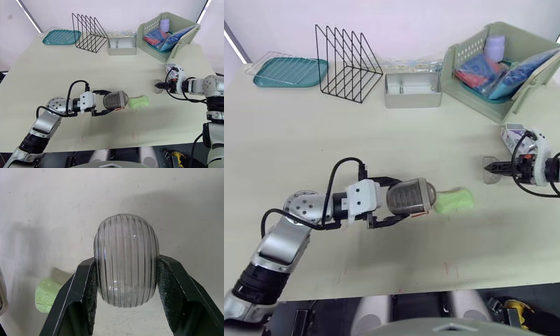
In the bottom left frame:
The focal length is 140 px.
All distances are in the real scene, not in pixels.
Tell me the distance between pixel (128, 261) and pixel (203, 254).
The distance is about 5.4cm.
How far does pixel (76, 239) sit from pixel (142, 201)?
Roughly 10.1cm.
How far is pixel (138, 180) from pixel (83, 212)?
Best guess: 8.2cm.
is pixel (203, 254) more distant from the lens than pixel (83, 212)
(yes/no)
no
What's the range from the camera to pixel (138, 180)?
Close to 13.6cm.
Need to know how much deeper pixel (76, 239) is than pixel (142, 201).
by 5.6cm
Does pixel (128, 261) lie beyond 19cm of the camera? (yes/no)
no
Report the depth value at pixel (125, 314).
Around 12.8cm.
